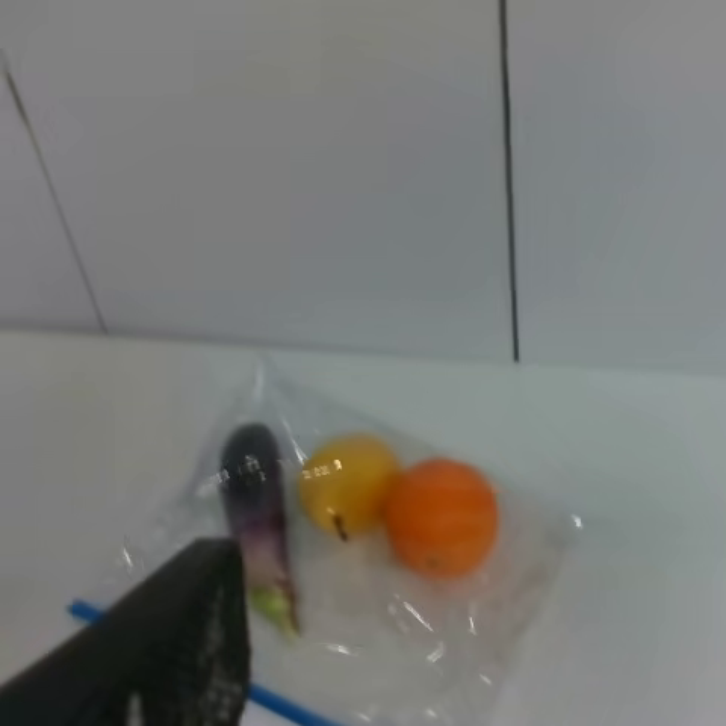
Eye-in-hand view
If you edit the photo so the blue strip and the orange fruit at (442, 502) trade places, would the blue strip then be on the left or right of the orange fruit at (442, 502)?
right
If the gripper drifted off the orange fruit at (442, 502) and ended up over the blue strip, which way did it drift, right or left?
left
